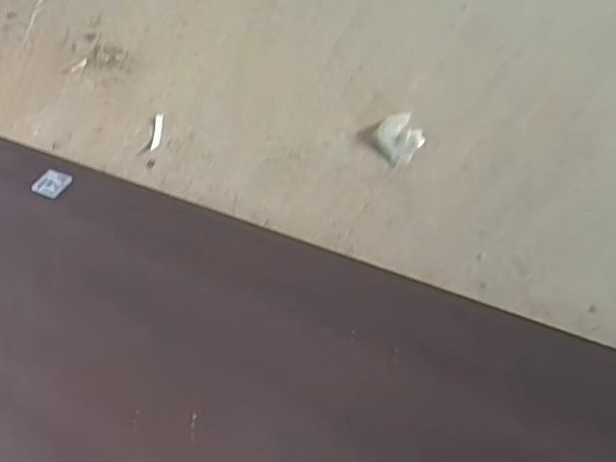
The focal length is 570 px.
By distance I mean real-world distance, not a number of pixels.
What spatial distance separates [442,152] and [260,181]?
430 millimetres

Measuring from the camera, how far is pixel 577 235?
123.4 cm

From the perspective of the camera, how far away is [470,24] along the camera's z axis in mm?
1590

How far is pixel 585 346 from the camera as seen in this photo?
474 millimetres

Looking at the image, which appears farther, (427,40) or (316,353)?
(427,40)

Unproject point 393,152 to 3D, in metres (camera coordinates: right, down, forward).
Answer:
(0.199, -0.182, 1.332)

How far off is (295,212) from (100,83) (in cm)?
64.9

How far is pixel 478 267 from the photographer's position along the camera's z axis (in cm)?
117.6

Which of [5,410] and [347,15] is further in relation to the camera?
[347,15]

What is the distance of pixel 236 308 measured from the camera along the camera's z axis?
65.7cm

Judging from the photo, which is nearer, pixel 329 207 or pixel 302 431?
pixel 302 431

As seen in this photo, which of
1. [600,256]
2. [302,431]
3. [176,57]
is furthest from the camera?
[176,57]

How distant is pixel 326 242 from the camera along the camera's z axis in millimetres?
1222

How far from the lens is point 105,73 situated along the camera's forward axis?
1.498 metres

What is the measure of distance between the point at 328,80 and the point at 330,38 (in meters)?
0.168

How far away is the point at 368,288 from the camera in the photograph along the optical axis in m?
0.603

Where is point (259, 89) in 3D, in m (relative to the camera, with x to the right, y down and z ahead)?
(-0.126, -0.369, 1.490)

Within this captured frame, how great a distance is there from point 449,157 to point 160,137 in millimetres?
688

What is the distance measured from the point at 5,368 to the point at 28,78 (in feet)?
3.527

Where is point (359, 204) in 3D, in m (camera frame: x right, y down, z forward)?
(0.114, -0.060, 1.274)

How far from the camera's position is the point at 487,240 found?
1.204m

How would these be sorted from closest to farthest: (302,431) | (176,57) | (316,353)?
(302,431), (316,353), (176,57)

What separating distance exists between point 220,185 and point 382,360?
83.0cm
